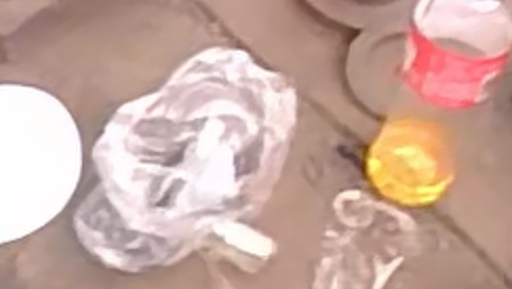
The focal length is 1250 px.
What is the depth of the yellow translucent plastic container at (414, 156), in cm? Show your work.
Edges: (408, 116), (408, 208)
Physical span: about 6.4 cm
Apparent span = 208 - 116 = 92 px
Depth = focal length * physical span / apparent span = 1250 * 6.4 / 92 = 87.0 cm
